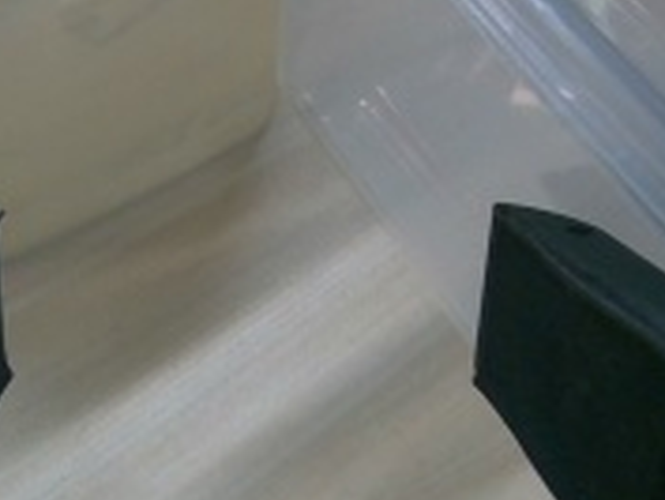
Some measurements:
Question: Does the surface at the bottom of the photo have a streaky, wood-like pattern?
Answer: Yes, it does.

Question: Tell me the distance between the camera and pixel [99, 5]. (in cm) Roughly is fine.
Answer: 18 centimeters from the camera.

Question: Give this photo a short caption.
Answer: Gripper near a clear plastic container

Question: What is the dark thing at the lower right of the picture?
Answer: It looks like one of the gripper's black fingers.

Question: So is the point located at [28, 39] further from the camera than 7 centimeters, would you say? Yes or no?
Answer: yes

Question: Pick the nearer of pixel [35, 201] and pixel [88, 39].
Answer: Pixel [88, 39] is closest.

